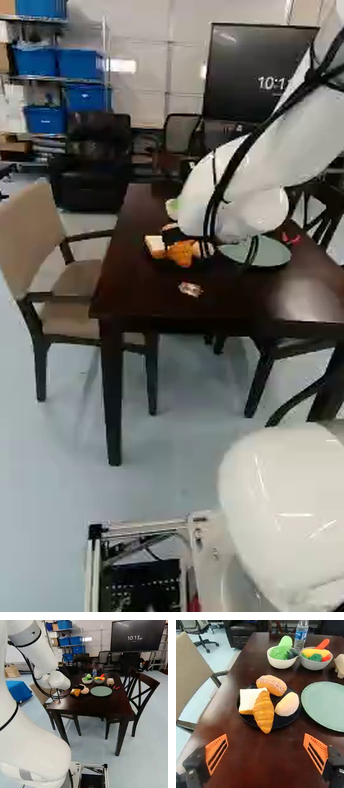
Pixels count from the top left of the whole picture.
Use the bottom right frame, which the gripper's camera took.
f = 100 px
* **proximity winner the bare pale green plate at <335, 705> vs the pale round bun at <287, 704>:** the pale round bun
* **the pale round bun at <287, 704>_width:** 6.4 cm
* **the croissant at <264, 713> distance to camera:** 29.6 cm
